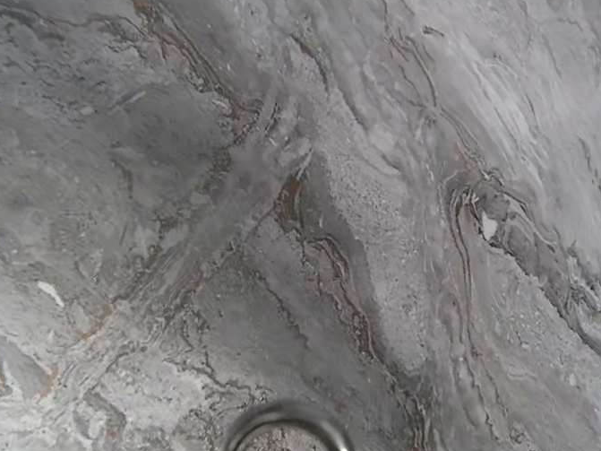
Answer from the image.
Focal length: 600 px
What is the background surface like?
Grey, marbled and stone-like
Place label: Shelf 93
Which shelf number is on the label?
Shelf 93
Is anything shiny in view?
Yes, something shiny shows at the bottom edge.
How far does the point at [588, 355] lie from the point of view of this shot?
56.8 centimeters.
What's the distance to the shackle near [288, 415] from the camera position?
The depth is 9.9 centimeters.
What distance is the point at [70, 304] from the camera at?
Its depth is about 27.0 centimeters.
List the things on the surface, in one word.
Arch
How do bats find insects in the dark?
Many bats use echolocation, listening for echoes of their own calls.
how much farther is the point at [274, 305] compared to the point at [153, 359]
It's 4.6 centimeters farther away.
